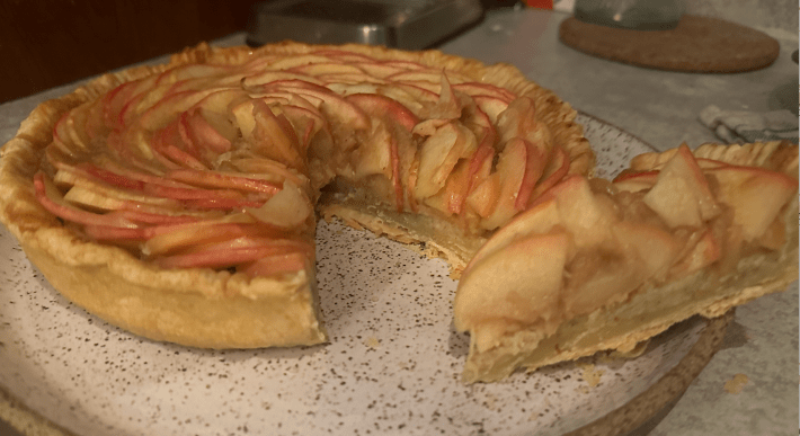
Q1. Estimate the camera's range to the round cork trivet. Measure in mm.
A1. 625 mm.

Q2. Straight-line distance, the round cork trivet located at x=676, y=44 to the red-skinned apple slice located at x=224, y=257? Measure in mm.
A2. 468 mm.

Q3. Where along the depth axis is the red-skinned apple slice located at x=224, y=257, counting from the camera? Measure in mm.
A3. 298 mm.

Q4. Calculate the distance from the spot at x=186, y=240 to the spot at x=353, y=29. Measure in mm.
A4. 304 mm.

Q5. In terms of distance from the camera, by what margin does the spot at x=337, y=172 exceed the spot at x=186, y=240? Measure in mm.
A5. 87 mm.

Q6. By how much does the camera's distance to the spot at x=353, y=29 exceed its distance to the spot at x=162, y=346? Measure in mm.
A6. 256 mm.

